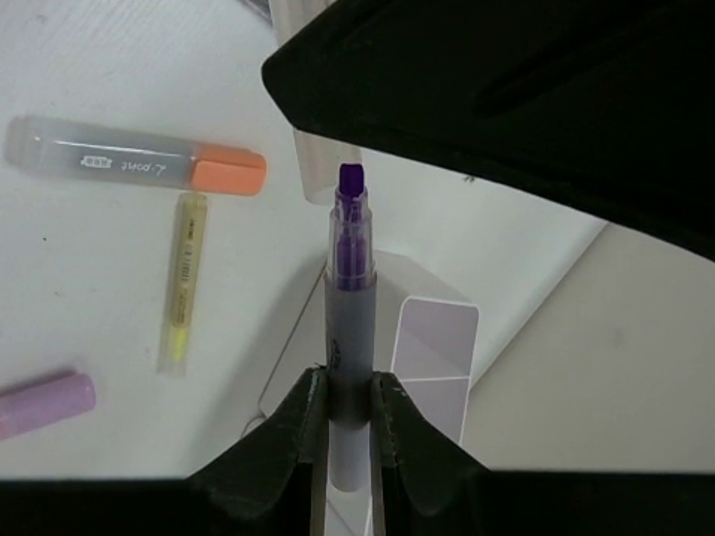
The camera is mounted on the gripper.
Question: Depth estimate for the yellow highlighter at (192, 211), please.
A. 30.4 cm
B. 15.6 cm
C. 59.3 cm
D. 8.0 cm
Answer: A.

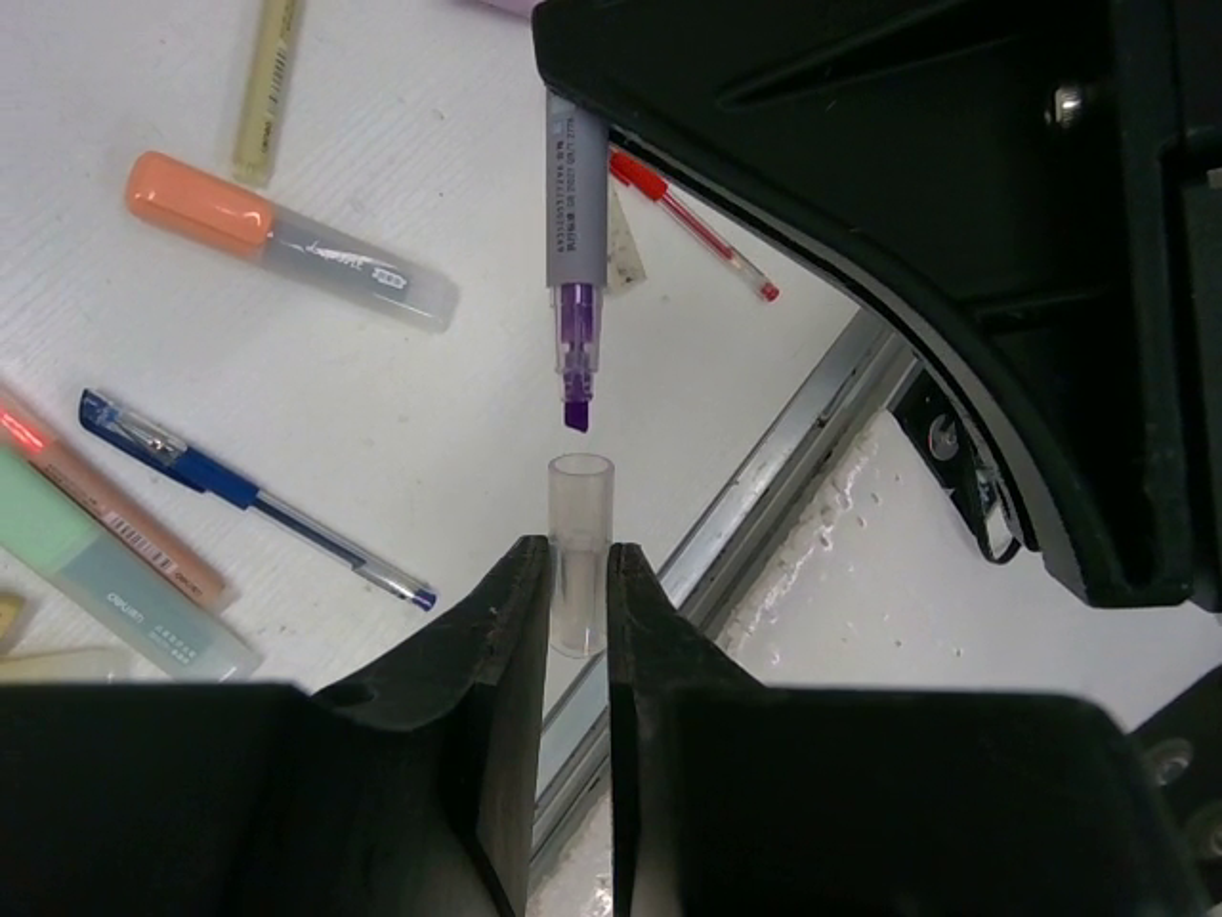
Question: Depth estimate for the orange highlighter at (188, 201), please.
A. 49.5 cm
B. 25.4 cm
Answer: B.

